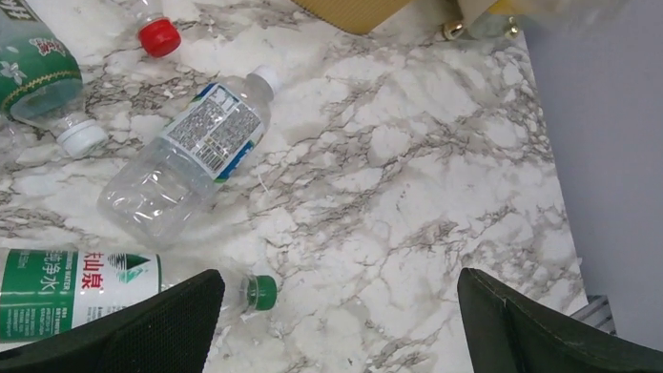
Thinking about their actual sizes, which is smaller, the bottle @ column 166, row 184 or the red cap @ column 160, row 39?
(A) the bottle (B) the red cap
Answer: B
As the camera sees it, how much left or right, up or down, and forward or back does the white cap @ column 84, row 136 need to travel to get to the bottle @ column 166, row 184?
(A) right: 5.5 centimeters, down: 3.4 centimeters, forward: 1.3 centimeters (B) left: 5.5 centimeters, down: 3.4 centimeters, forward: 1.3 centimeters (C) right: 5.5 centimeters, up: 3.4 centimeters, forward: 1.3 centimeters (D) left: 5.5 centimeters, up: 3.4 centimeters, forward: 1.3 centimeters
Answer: A
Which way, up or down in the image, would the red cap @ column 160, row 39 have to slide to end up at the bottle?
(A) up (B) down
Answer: B
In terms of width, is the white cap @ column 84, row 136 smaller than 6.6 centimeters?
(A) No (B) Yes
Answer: B
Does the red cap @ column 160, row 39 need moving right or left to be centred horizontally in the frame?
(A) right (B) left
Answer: A
